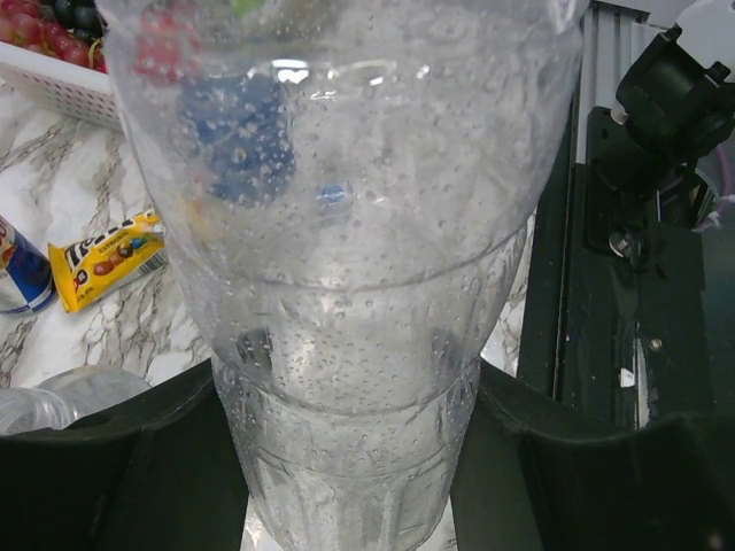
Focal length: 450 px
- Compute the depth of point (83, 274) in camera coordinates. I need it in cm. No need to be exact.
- 34 centimeters
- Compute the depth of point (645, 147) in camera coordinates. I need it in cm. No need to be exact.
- 40 centimeters
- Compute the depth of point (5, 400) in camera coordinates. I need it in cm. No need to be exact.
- 14 centimeters
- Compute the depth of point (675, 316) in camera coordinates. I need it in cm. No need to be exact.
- 39 centimeters
